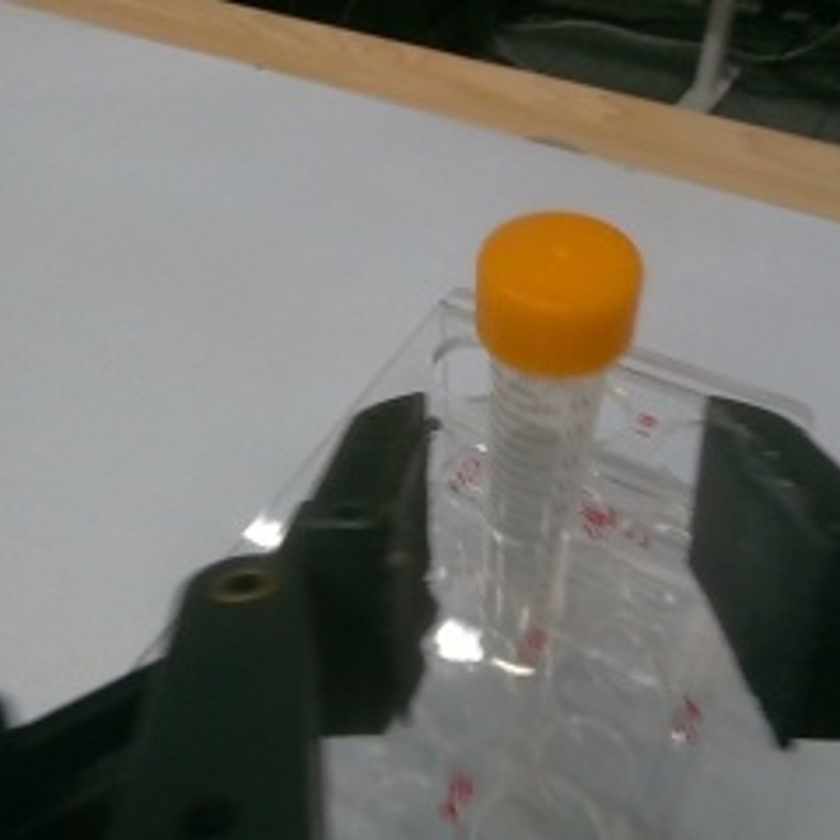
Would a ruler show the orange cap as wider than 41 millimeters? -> no
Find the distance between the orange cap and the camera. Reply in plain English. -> It's 92 millimeters away.
